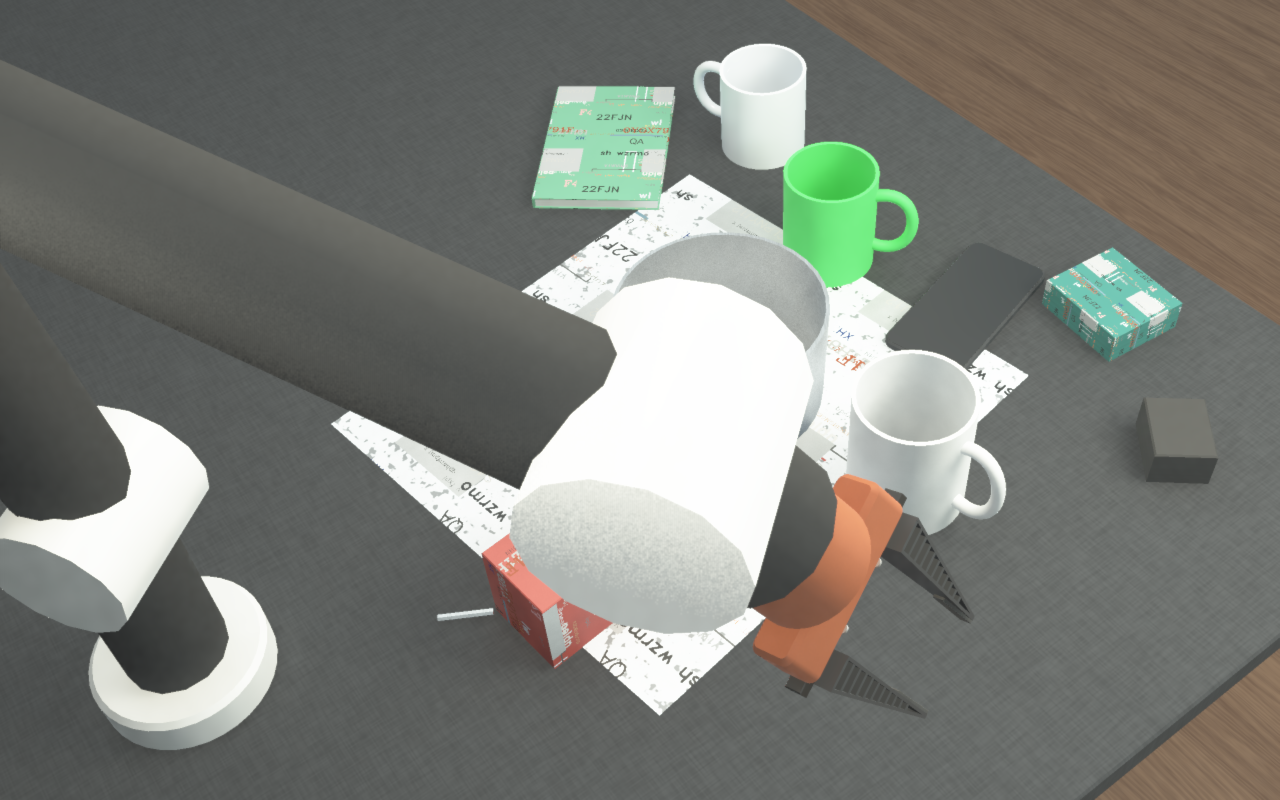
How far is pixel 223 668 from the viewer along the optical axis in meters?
0.953

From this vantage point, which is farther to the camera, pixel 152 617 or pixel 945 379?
pixel 945 379

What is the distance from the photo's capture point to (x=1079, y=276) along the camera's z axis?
1.155 metres

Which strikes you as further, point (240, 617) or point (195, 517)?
point (195, 517)

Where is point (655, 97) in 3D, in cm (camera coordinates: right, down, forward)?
(1.6, -30.5, 138.7)

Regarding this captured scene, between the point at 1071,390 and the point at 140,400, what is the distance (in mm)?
778

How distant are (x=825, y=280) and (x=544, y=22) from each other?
513 millimetres

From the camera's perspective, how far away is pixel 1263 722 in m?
1.589

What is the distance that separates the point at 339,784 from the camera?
36.52 inches

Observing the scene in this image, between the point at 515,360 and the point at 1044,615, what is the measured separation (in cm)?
59.1

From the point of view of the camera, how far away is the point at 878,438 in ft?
3.141

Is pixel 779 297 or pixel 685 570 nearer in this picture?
pixel 685 570

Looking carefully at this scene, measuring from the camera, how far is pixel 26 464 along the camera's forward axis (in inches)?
29.99

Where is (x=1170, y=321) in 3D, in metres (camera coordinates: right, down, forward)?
(0.439, -0.065, 1.137)

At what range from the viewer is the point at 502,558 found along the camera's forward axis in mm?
950

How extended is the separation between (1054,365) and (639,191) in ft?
1.355

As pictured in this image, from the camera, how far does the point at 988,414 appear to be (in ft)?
3.611
